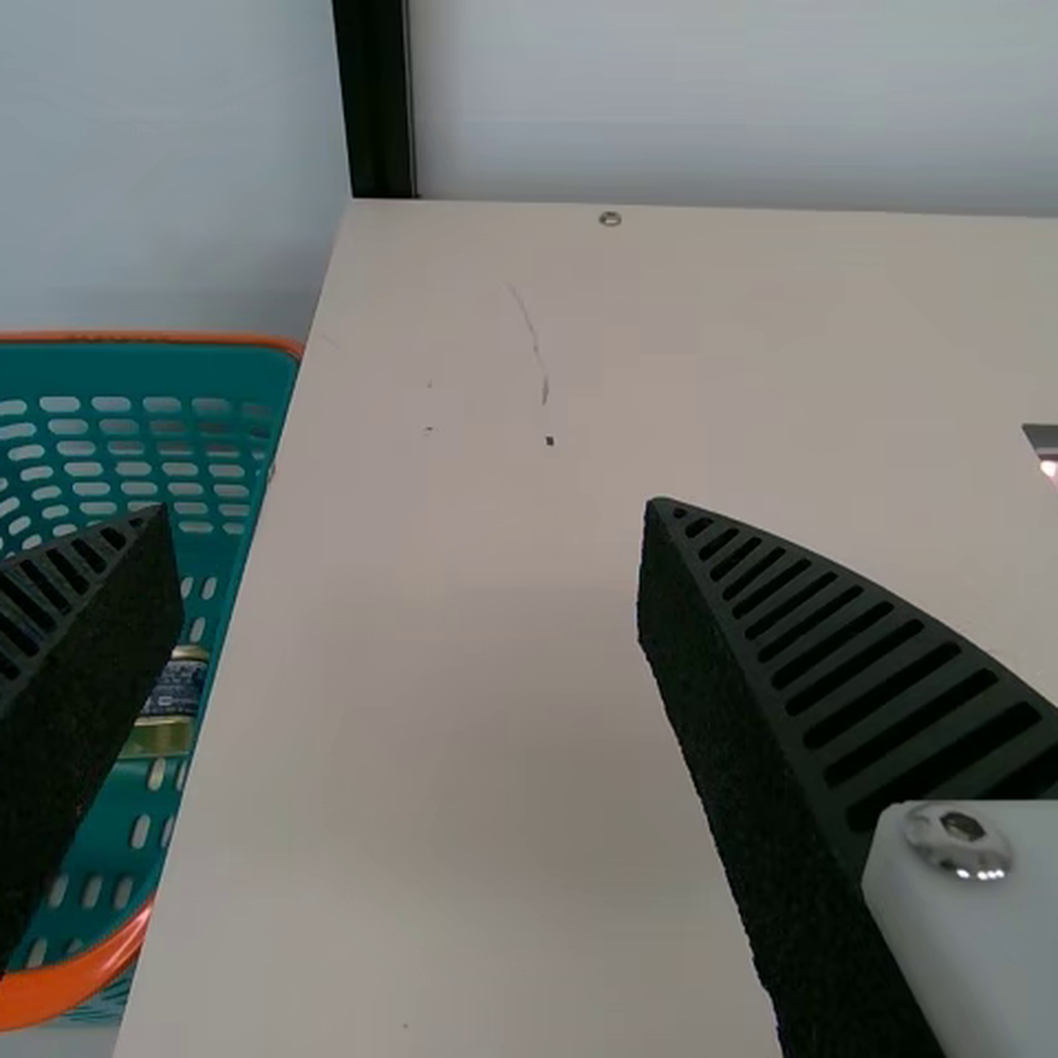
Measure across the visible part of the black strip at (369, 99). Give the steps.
True span ≈ 4.1 cm
Edges: (343, 101), (411, 96)
Span in the image = √((411 − 343)² + (101 − 96)²) = 68 px
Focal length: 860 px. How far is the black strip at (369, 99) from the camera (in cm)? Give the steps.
Distance = focal length × true span / span in the image = 860 × 4.1 / 68 = 51.9 cm
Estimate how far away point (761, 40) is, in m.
0.522
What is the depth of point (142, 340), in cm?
54.3
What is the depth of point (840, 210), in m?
0.551
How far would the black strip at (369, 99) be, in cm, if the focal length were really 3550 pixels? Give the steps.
Distance = focal length × true span / span in the image = 3550 × 4.1 / 68 = 214.0 cm
